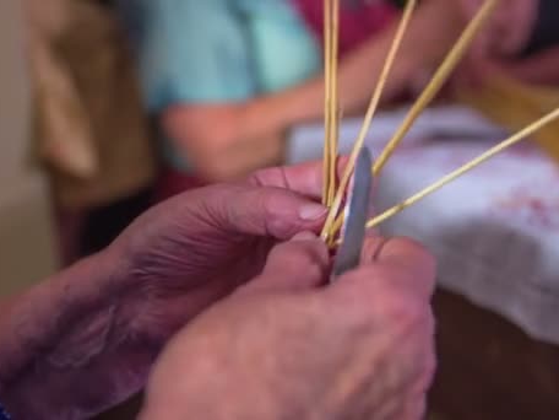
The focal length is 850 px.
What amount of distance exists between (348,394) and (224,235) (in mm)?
155

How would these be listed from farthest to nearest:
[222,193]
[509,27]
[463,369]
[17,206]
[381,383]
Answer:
1. [17,206]
2. [509,27]
3. [463,369]
4. [222,193]
5. [381,383]

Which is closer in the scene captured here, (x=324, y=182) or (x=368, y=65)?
(x=324, y=182)

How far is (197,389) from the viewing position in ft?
1.11

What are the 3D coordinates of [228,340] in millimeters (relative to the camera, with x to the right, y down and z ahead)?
(-20, 52, 340)

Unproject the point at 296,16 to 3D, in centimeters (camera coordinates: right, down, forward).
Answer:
(2, -24, 106)

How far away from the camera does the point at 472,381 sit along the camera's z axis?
25.3 inches

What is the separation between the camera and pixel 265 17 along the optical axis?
106 centimetres

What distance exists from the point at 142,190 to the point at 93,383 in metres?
0.80

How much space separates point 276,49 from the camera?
1.07 meters

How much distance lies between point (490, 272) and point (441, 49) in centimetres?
39

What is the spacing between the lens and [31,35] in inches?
47.0

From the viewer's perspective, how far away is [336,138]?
468mm

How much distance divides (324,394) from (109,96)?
41.5 inches

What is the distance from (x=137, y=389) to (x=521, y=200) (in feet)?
1.03

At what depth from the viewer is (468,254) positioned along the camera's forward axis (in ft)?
2.09

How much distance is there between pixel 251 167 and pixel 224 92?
0.12m

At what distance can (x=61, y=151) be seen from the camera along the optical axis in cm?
124

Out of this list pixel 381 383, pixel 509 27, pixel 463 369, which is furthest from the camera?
pixel 509 27

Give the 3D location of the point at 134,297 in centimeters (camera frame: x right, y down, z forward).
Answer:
(-9, 6, 55)

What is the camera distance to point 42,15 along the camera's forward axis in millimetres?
1204

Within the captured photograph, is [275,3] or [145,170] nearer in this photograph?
[275,3]

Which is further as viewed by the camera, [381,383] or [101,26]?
[101,26]
